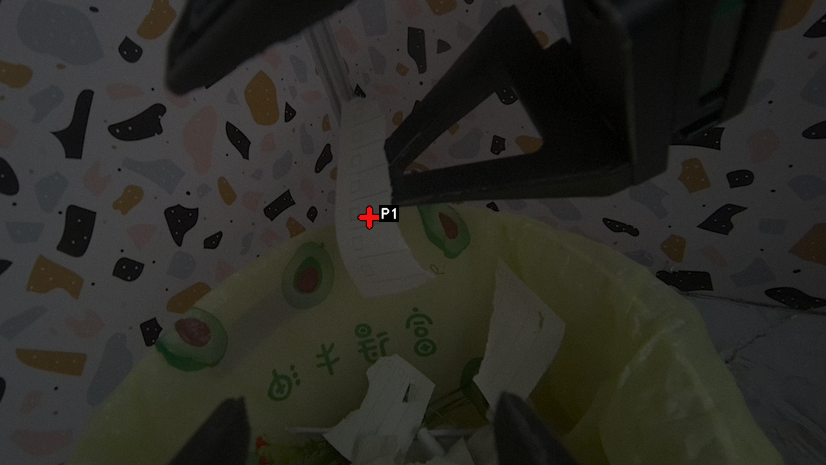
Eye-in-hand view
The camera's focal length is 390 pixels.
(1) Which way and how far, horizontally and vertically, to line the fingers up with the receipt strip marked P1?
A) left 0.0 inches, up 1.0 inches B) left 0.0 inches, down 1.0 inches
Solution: A)
